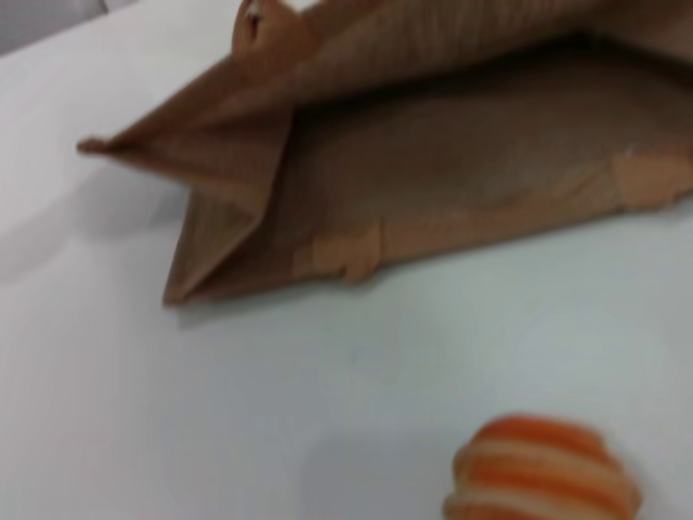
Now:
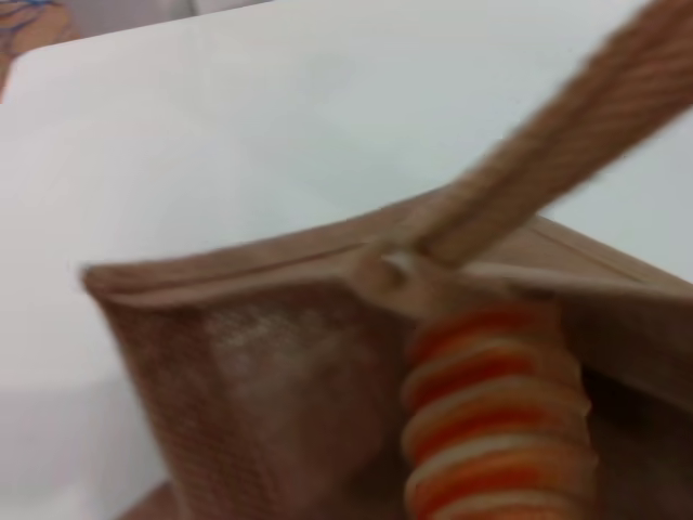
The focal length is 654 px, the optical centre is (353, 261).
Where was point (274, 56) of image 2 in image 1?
[170, 19]
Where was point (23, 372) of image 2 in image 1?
[28, 254]
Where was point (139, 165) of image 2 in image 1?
[78, 113]
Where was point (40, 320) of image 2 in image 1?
[30, 223]
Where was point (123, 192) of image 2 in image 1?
[71, 132]
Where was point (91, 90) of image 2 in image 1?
[18, 80]
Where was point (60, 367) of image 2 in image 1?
[58, 243]
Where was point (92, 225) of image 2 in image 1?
[52, 159]
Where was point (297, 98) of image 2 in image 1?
[198, 39]
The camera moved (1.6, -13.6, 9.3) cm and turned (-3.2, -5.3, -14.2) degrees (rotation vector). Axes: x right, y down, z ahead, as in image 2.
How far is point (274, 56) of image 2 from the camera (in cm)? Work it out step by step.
Match in image 1: (170, 19)
Lens distortion: small
With the camera's turn undone = (170, 19) rotated by (3.2, 5.3, 14.2) degrees = (299, -49)
Shift in y = -49 − 56 = -105 px
Pixels from centre = -49 − 261 = -310 px
Depth = (focal length × move down − pixels from centre × move ahead) ÷ shift = (654 × (-13.6) − (-310) × 9.3) ÷ (-105) = (-8894.4 − (-2883)) ÷ (-105) = -6011.4 ÷ (-105) = 57.3 cm
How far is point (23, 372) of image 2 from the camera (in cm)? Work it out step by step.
Match in image 1: (28, 254)
Lens distortion: small
With the camera's turn undone = (28, 254) rotated by (3.2, 5.3, 14.2) degrees = (114, 149)
Shift in y = 149 − 372 = -223 px
Pixels from centre = 149 − 261 = -112 px
Depth = (focal length × move down − pixels from centre × move ahead) ÷ shift = (654 × (-13.6) − (-112) × 9.3) ÷ (-223) = (-8894.4 − (-1041.6)) ÷ (-223) = -7852.8 ÷ (-223) = 35.2 cm
